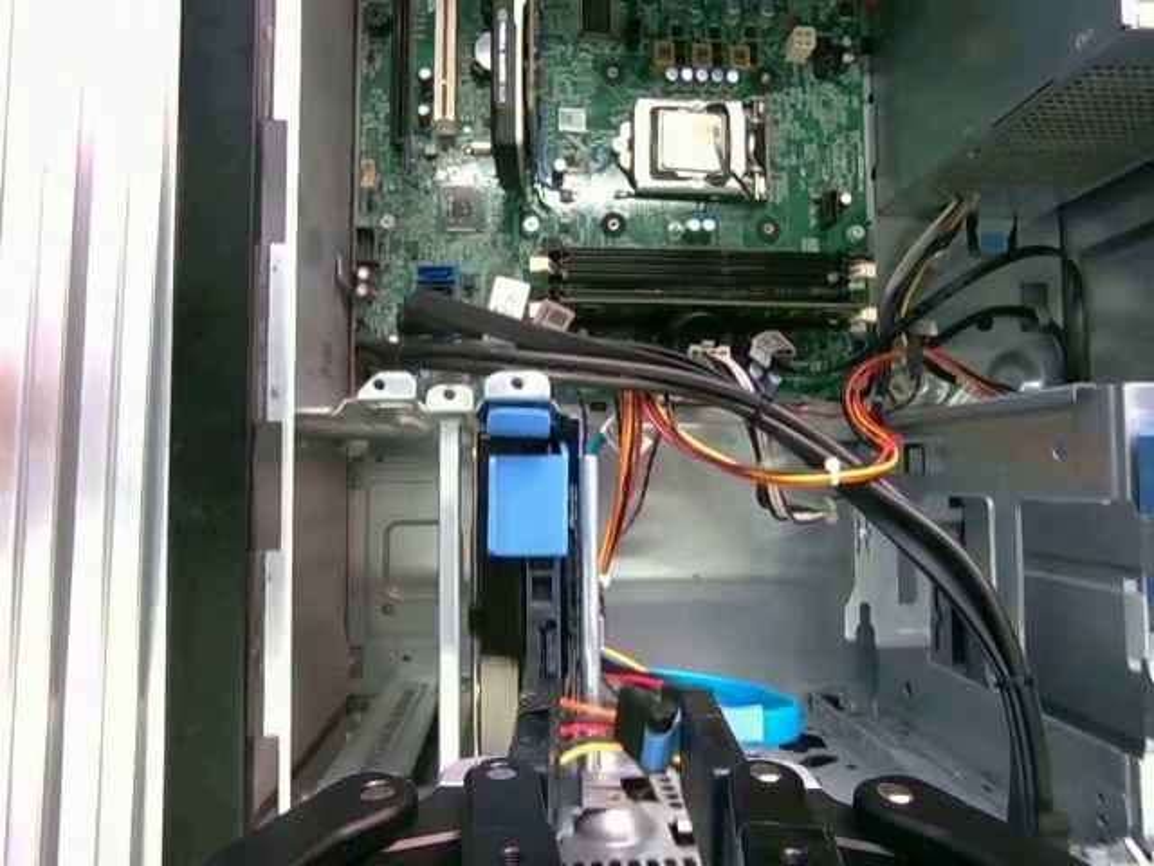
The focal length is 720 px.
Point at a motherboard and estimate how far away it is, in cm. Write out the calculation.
Location: (646, 166)
Edge pixels: (357, 171), (866, 171)
Size in the image = 866 − 357 = 509 px
True size ≈ 24.5 cm
Depth = focal length × true size / size in the image = 720 × 24.5 / 509 = 34.7 cm
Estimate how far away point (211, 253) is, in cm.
17.0
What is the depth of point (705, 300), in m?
0.335
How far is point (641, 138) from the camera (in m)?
0.337
